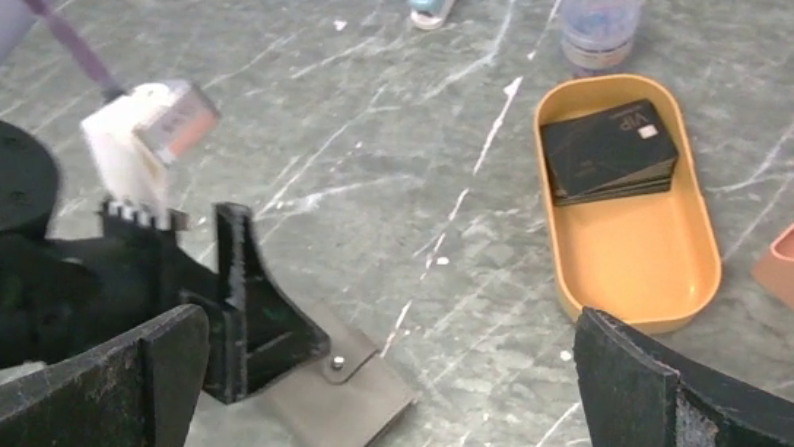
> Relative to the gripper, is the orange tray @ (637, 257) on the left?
no
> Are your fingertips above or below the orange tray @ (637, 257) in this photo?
below
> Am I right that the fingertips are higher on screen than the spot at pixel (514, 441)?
yes
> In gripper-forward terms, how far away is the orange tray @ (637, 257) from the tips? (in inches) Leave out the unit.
7.9
